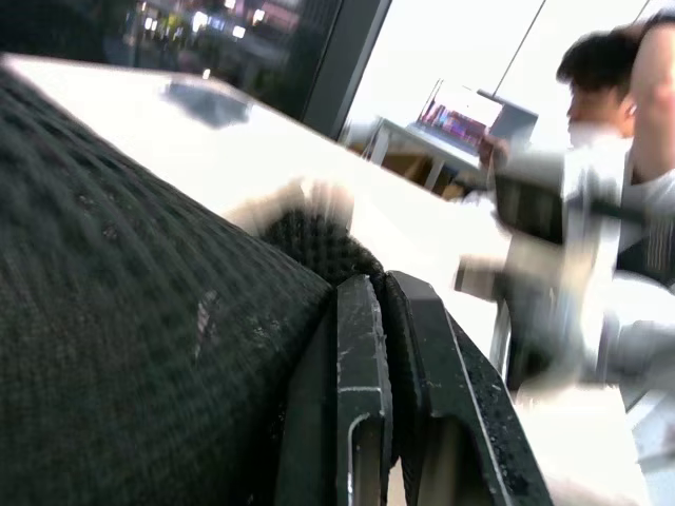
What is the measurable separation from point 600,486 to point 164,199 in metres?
0.342

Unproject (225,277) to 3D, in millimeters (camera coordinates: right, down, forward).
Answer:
(-19, 4, 69)

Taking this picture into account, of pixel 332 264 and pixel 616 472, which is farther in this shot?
pixel 616 472

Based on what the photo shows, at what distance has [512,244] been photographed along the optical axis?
182mm

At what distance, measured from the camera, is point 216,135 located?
574 mm

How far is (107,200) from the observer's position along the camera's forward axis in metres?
0.063

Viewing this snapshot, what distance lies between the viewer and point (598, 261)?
169 millimetres

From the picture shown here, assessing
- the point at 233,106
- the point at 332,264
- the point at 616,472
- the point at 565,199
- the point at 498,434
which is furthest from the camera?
the point at 233,106

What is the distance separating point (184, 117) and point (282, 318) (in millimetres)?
585

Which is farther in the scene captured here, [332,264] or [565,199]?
[565,199]

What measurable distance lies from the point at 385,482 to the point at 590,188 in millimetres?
145

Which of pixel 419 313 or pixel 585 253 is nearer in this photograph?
pixel 419 313

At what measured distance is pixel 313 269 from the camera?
108 millimetres

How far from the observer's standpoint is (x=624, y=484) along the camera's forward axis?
0.291 metres

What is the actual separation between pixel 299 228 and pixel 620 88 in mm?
1057

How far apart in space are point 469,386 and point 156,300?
4.8cm

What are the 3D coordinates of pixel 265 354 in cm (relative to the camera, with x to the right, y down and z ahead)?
(-1.2, 1.6, 6.6)

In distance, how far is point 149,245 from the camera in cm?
6.4

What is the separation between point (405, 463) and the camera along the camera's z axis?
0.064 m

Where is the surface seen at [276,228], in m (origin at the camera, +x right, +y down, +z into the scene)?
(-0.017, -0.007, 0.114)

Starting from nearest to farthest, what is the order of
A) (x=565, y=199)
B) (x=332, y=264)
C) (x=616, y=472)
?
(x=332, y=264), (x=565, y=199), (x=616, y=472)

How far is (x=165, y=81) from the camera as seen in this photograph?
688 millimetres

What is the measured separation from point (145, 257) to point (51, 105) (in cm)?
2.9
